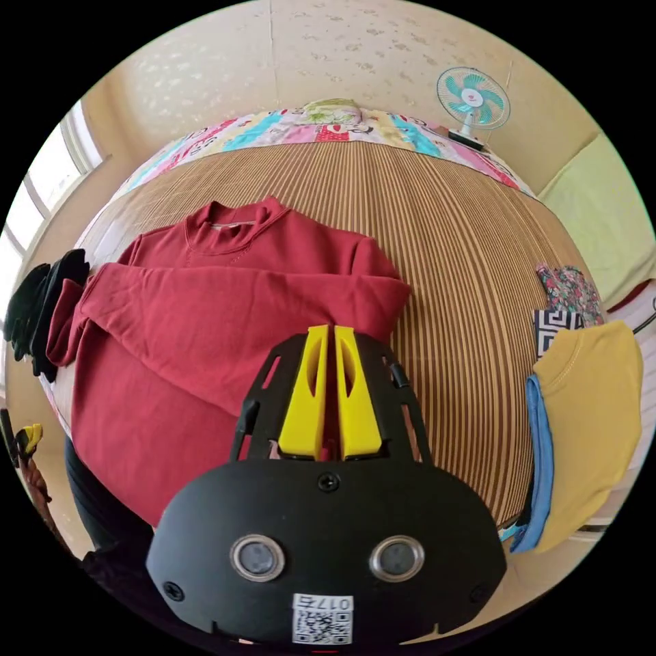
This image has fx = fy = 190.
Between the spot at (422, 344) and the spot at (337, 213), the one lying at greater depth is the spot at (337, 213).
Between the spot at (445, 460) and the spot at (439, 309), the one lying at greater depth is the spot at (439, 309).
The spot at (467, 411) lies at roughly 0.187 m from the camera.
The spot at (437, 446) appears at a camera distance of 0.176 m.
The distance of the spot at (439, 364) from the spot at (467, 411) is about 0.071 m.
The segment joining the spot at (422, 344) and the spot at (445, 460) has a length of 0.143 m.
